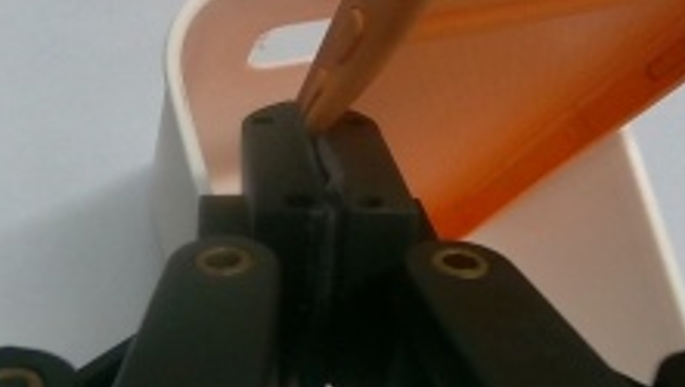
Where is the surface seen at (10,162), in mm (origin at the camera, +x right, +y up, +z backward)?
(-100, 10, -193)

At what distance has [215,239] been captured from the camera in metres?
0.09

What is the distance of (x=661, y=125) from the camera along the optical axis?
280 millimetres

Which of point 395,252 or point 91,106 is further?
point 91,106

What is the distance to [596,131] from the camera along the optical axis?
16.2cm

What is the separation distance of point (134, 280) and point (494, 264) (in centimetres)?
14.1

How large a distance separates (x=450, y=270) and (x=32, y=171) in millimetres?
156

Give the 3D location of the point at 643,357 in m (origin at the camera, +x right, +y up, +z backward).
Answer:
(0.068, -0.038, -0.161)

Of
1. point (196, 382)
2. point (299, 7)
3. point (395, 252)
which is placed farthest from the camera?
point (299, 7)

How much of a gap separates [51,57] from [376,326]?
162 mm

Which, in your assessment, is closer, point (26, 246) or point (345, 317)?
point (345, 317)

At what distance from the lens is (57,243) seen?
0.633 feet

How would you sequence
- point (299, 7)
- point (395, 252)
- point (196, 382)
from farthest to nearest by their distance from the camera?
point (299, 7) > point (395, 252) > point (196, 382)

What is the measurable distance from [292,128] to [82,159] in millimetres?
114

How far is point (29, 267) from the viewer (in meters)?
0.19

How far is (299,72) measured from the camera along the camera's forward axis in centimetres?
17.9

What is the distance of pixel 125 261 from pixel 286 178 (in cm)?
12.0

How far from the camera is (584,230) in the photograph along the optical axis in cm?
17.1

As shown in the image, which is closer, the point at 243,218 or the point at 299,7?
the point at 243,218

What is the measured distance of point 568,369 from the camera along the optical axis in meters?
0.07

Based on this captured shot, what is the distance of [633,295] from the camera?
16.0 centimetres

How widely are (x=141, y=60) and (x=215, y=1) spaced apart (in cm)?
9.9

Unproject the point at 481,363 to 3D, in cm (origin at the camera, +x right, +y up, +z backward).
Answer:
(1.3, -1.6, -6.6)
